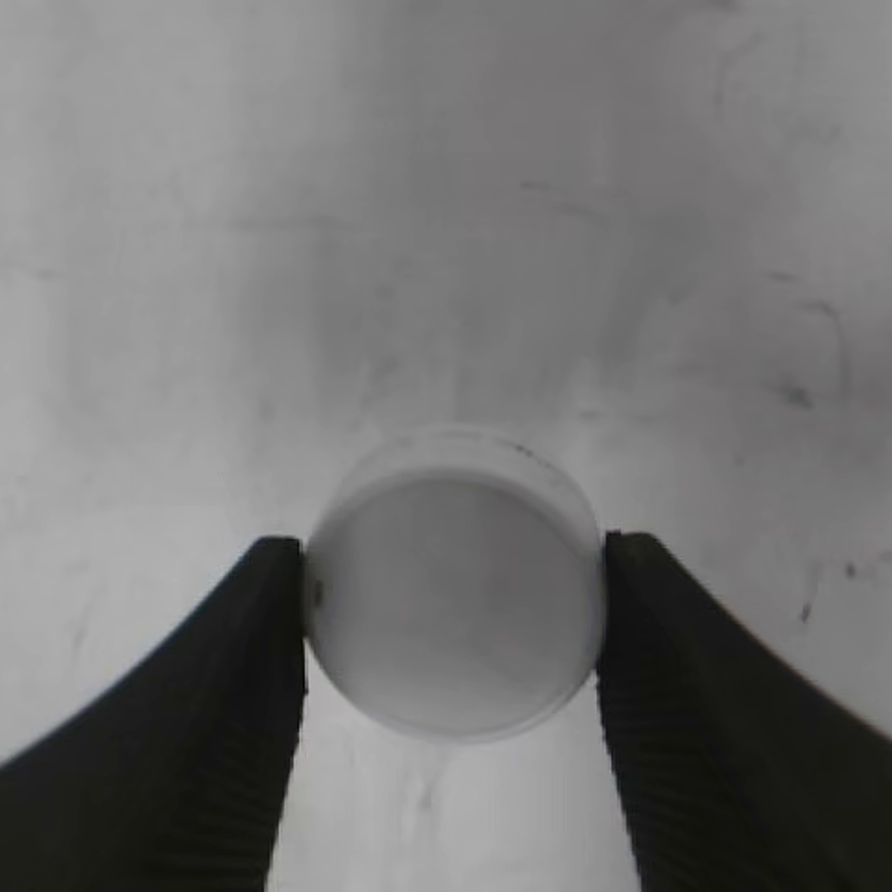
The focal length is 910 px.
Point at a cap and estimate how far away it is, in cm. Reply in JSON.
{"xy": [452, 603], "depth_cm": 10.9}
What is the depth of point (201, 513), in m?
0.157
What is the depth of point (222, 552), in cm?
15.9
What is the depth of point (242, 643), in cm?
9.0
